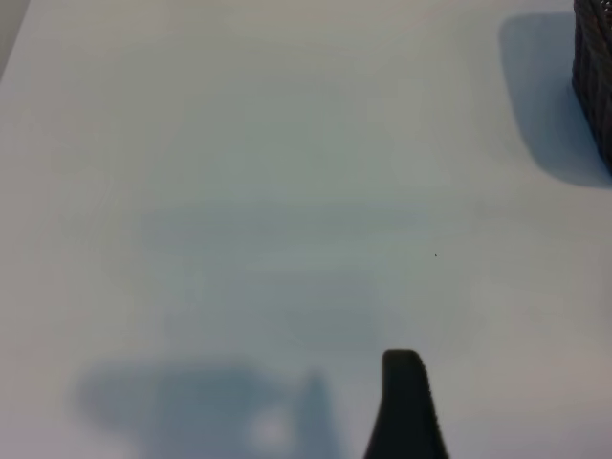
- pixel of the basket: (x=594, y=76)
